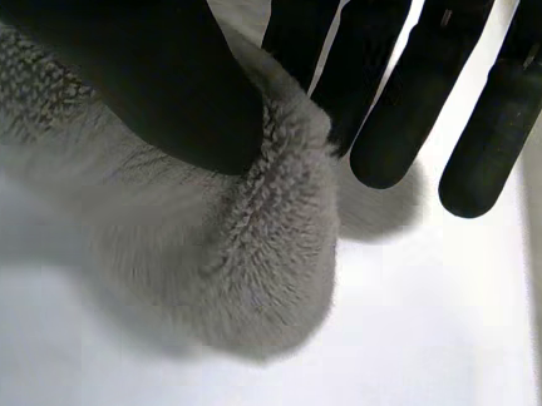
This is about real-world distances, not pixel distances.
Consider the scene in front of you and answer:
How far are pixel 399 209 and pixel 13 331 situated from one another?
0.913 feet

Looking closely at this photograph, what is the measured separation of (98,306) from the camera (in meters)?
0.215

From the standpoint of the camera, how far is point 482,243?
0.491 meters

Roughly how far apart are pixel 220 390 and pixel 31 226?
4.66 inches

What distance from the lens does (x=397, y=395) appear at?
350 millimetres

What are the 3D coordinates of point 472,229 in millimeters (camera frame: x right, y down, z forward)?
(201, 27, 477)

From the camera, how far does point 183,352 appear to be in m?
0.239

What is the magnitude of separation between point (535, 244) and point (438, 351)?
0.899ft

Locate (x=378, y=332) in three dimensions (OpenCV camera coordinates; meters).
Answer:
(0.076, 0.092, 0.345)

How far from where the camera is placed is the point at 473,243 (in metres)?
0.476

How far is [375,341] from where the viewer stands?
1.119 ft

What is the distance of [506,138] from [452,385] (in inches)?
13.88

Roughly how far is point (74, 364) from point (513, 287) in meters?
0.489

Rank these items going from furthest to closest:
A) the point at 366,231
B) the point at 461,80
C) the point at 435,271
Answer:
the point at 461,80
the point at 435,271
the point at 366,231

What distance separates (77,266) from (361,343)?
0.196m

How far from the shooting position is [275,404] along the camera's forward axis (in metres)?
0.272

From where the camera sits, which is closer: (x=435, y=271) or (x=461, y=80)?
(x=435, y=271)

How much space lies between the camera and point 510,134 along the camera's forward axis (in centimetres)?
11.3

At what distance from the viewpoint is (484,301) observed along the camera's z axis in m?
0.477

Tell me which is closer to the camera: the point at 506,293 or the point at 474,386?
the point at 474,386

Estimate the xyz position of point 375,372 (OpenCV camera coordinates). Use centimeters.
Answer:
(7.2, 11.7, 33.6)

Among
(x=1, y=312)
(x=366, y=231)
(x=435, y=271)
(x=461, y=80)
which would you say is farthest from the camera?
(x=461, y=80)

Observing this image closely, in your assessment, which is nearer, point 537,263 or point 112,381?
point 112,381
